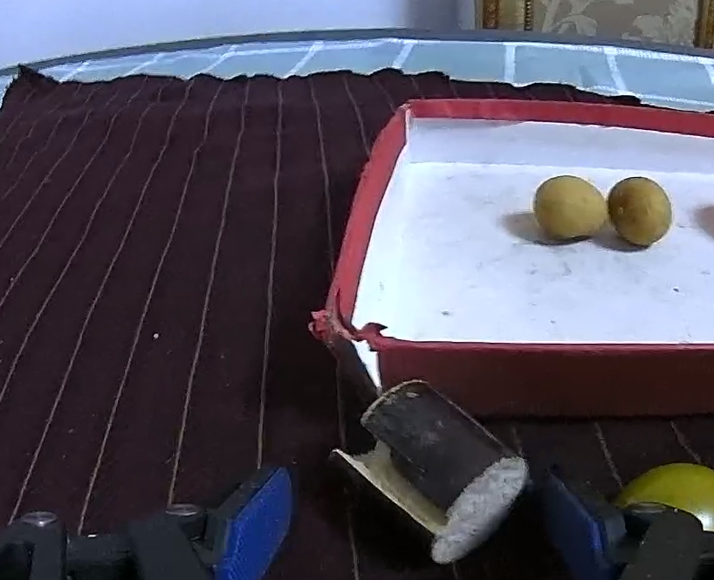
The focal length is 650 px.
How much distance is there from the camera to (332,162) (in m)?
0.348

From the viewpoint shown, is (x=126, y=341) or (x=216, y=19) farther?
(x=216, y=19)

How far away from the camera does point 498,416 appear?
18.1 cm

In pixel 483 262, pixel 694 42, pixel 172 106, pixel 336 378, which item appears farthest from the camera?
pixel 694 42

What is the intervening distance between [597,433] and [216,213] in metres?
0.208

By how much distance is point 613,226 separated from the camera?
0.889ft

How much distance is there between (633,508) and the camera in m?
0.100

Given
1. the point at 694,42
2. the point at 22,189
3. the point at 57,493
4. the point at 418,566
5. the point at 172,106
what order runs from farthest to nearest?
the point at 694,42
the point at 172,106
the point at 22,189
the point at 57,493
the point at 418,566

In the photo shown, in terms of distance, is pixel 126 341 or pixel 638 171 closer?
pixel 126 341

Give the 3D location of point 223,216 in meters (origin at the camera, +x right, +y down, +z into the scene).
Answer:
(-0.064, -0.035, 0.308)

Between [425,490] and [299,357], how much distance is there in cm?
9.4

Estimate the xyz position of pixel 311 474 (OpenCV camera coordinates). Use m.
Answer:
(-0.013, 0.051, 0.176)

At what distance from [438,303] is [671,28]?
2.797ft

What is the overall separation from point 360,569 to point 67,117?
17.28 inches

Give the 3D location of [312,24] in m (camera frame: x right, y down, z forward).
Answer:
(-0.070, -0.386, 0.900)

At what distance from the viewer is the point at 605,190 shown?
301 millimetres

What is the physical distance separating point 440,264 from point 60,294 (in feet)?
0.529

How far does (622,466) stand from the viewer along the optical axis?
16.6 cm

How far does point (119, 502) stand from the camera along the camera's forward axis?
16.9cm

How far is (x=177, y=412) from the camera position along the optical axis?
199 mm

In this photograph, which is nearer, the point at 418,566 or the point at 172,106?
the point at 418,566

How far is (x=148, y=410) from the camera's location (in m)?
0.201
